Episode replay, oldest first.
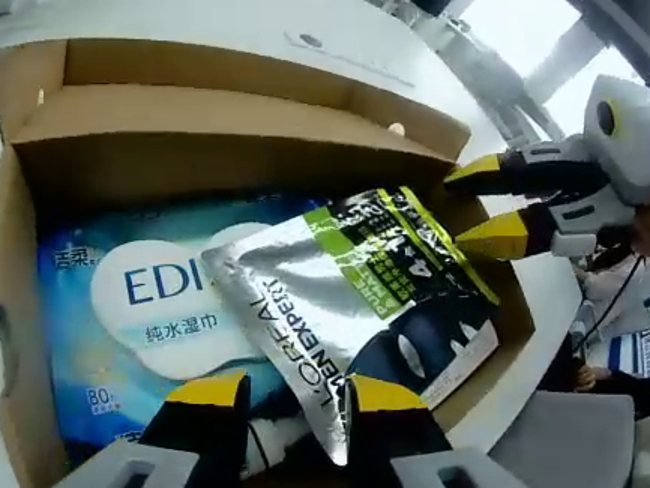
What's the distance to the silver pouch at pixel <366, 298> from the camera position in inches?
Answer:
6.5 inches
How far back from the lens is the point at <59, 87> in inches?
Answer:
5.7 inches
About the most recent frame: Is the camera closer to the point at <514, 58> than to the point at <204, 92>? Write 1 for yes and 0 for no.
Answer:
0
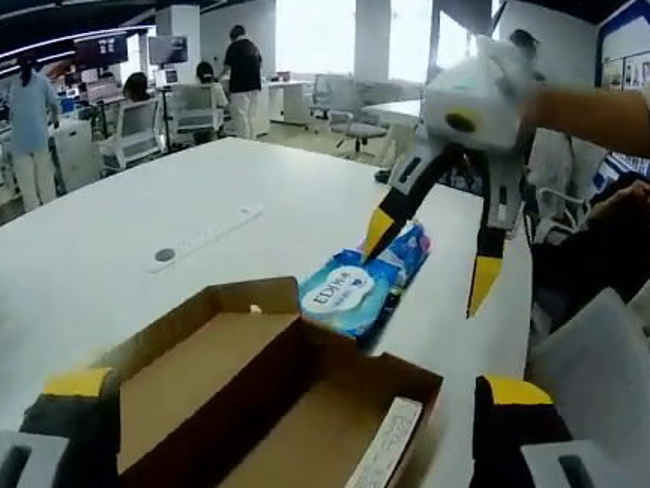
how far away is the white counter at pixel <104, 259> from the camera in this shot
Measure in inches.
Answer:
19.5 inches
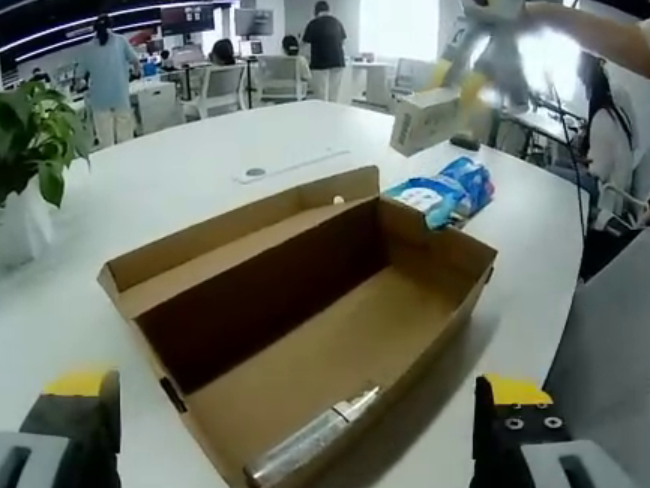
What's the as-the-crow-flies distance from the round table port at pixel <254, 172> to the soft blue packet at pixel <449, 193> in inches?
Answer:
15.2 inches
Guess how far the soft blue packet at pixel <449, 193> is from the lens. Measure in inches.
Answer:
18.7 inches
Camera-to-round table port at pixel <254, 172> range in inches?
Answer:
24.9 inches
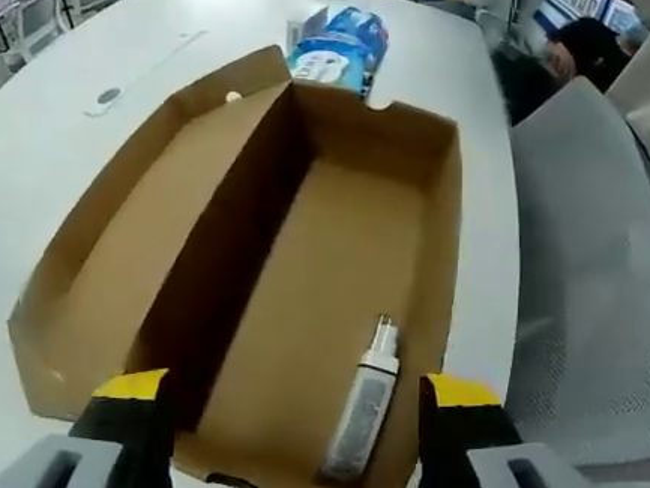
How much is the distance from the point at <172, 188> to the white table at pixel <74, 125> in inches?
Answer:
12.2 inches
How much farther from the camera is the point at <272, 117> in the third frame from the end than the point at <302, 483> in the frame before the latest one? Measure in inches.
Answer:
168.1 inches
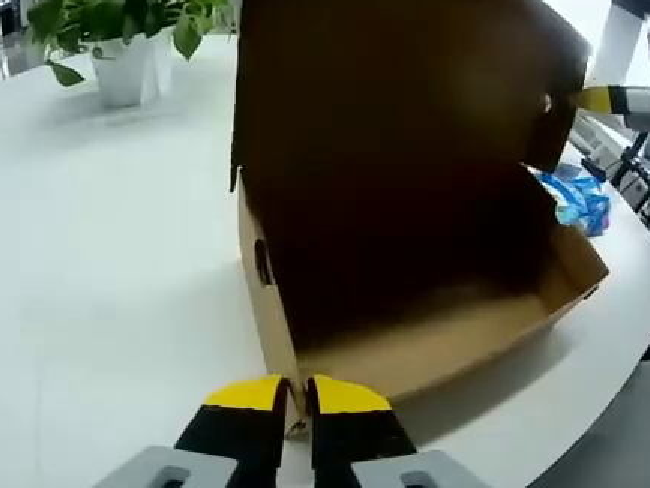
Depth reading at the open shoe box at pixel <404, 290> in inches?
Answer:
10.2 inches
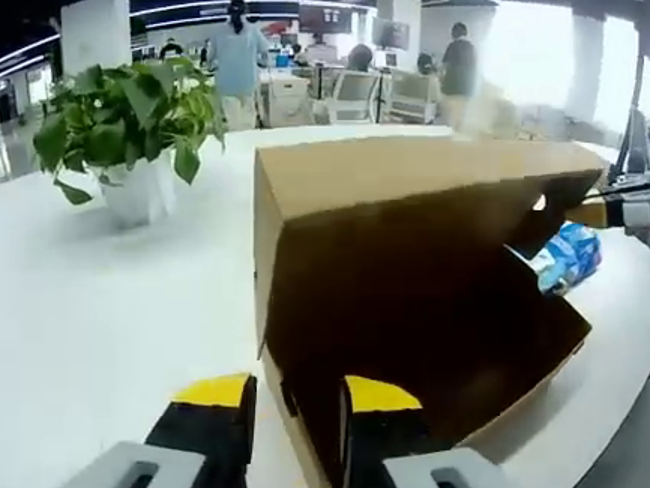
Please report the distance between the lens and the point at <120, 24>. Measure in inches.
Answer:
135.0 inches
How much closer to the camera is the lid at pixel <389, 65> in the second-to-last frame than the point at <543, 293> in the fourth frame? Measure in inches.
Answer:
4.0 inches
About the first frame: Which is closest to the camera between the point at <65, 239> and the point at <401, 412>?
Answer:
the point at <401, 412>
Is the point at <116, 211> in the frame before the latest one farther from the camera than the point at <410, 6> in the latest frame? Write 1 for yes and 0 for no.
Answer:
0
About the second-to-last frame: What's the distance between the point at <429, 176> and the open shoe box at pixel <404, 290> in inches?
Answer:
3.8 inches
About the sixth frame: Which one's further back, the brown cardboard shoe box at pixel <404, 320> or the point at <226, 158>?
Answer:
the point at <226, 158>
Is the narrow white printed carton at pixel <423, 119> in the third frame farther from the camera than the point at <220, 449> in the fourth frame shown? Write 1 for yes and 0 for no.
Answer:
1
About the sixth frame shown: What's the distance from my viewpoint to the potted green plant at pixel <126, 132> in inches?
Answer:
14.4 inches
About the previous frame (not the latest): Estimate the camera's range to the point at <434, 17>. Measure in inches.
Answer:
6.0 inches
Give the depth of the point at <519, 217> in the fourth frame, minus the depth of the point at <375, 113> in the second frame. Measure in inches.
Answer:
-72.8 inches
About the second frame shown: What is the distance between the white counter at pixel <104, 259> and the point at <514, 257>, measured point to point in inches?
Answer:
32.2 inches
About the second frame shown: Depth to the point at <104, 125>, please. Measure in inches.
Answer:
95.1 inches
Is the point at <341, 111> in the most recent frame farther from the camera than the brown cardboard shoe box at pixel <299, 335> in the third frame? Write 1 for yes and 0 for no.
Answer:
1
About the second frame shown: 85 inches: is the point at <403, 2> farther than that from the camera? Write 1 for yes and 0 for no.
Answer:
1
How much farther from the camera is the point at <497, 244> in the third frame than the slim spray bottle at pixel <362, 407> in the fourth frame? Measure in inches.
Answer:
10.3 inches
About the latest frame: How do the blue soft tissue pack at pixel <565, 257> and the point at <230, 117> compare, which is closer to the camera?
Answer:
the blue soft tissue pack at pixel <565, 257>
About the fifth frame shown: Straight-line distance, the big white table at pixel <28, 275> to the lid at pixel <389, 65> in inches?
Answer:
13.6 inches
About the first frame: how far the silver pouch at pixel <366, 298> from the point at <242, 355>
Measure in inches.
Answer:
2.8 inches
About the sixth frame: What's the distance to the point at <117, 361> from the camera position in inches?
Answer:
10.9 inches
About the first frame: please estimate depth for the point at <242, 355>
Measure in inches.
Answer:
5.1 inches
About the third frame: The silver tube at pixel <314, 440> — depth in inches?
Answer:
7.5 inches
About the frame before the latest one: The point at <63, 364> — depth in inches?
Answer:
6.3 inches
